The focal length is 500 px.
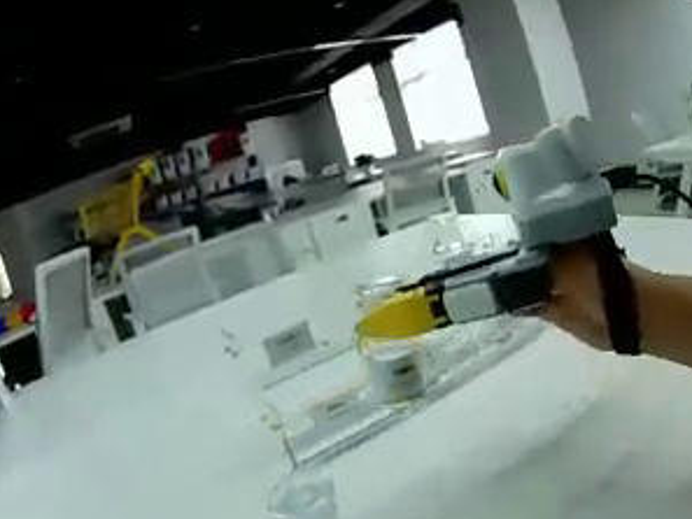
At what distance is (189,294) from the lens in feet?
4.225

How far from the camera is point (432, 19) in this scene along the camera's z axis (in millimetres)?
5280

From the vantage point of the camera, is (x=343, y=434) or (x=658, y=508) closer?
(x=658, y=508)

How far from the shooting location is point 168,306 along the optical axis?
1.259 metres

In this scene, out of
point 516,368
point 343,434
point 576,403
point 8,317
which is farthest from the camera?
point 8,317

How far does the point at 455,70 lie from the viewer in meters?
5.269

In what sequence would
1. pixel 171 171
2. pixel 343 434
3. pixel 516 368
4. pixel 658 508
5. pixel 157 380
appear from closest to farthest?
1. pixel 658 508
2. pixel 343 434
3. pixel 516 368
4. pixel 157 380
5. pixel 171 171

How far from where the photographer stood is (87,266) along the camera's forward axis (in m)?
1.639

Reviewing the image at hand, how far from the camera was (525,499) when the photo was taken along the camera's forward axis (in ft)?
0.990

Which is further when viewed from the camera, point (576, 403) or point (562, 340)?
point (562, 340)

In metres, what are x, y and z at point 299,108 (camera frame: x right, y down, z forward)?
(-0.562, -1.853, 5.811)

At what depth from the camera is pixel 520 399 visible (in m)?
0.431

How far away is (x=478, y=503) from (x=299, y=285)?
0.917 m

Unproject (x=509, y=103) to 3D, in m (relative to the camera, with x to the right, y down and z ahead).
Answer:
(1.550, -1.530, 4.412)

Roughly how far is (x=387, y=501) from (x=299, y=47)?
578.1 cm

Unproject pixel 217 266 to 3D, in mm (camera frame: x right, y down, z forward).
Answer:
(-351, 15, 1326)

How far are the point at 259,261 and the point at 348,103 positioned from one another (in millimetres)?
4803

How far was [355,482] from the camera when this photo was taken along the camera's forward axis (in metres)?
0.380

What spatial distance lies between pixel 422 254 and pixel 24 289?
228.04 inches

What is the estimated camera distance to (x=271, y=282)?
134.0 centimetres

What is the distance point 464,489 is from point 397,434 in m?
0.114

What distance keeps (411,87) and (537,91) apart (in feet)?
6.401

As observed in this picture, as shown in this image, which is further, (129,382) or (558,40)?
(558,40)
